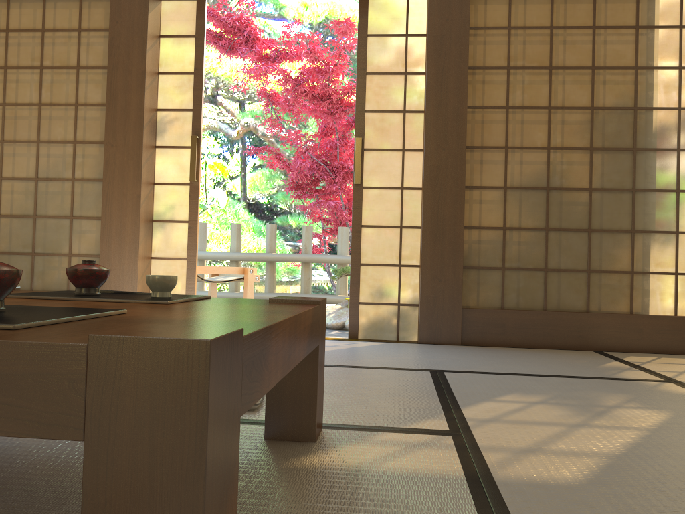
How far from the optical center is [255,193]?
9985mm

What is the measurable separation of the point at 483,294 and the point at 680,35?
1.96 metres

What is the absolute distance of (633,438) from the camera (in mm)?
1587

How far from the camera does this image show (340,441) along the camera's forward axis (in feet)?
4.84

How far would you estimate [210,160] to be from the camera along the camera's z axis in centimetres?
984

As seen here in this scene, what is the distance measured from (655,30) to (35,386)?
13.2ft

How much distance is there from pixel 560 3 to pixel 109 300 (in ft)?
11.3

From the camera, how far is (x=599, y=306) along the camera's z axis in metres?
3.61

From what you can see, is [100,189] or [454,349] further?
[100,189]

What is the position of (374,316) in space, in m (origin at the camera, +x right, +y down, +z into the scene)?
(0.21, 0.38, 3.84)

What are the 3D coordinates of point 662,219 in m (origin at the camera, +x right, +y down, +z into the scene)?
(1.94, -0.22, 3.59)

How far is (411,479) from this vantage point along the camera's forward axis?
1219 mm

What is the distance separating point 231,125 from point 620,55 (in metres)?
7.30

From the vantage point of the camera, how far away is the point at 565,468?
4.34 feet

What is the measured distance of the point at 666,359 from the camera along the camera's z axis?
10.6 ft

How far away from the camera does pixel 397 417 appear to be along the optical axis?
1.74 m

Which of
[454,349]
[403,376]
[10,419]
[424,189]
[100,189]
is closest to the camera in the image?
[10,419]

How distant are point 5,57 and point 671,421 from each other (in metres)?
4.35

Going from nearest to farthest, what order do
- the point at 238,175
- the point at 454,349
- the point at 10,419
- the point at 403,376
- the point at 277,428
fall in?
1. the point at 10,419
2. the point at 277,428
3. the point at 403,376
4. the point at 454,349
5. the point at 238,175

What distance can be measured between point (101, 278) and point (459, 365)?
1.82 metres

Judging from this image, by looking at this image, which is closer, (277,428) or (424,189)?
(277,428)

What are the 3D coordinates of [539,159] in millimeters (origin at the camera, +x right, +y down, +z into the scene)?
(1216, -601, 3661)

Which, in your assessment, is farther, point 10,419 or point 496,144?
point 496,144
